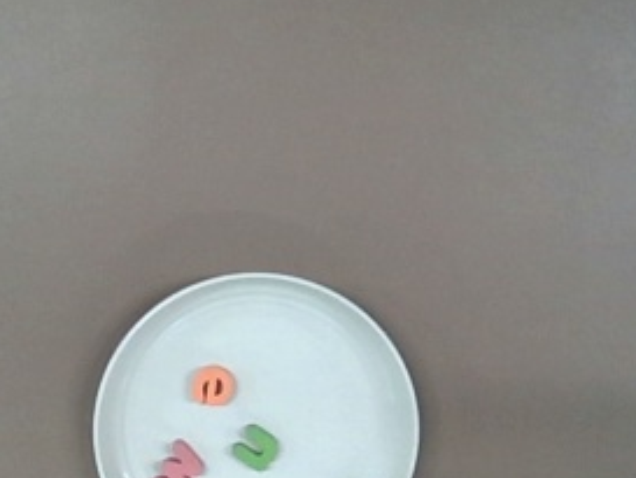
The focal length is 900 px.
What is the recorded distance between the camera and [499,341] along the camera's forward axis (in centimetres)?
57.4

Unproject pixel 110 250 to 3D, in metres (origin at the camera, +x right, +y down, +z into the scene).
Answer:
(-0.129, 0.008, 0.552)

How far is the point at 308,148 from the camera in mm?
557

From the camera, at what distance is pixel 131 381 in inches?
21.49

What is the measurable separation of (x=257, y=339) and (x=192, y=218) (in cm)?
8.5

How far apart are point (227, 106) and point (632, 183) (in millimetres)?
255

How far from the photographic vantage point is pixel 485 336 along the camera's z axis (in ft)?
1.881

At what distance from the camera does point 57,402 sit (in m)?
0.555

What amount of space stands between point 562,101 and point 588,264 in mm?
102

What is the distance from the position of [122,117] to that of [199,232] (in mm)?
83

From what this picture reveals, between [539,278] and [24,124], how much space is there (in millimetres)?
332

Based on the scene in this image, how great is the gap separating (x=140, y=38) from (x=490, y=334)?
0.283 meters

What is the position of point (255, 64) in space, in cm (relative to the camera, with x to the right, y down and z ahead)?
(-3.9, -10.5, 55.1)

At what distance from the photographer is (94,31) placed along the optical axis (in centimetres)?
54.2

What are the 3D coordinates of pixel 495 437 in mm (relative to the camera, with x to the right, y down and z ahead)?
(112, 127, 578)

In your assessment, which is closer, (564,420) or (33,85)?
(33,85)

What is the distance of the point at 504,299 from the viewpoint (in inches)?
22.54

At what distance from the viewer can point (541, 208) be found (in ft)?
1.872

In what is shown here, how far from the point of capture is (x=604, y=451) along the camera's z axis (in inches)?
22.97
